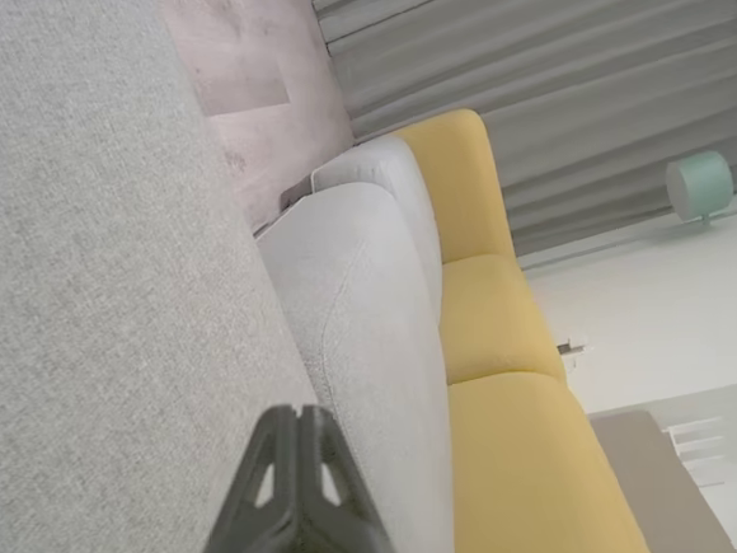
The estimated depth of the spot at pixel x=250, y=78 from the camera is 1.89 m.
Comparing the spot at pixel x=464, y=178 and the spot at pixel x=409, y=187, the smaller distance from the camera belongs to the spot at pixel x=409, y=187.
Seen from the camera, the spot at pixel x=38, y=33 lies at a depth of 0.22 m.
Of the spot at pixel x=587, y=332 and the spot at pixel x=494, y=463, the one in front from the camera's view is the spot at pixel x=494, y=463.
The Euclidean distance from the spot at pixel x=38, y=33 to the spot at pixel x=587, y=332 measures 2.55 m.
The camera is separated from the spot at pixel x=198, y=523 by 0.21 m.
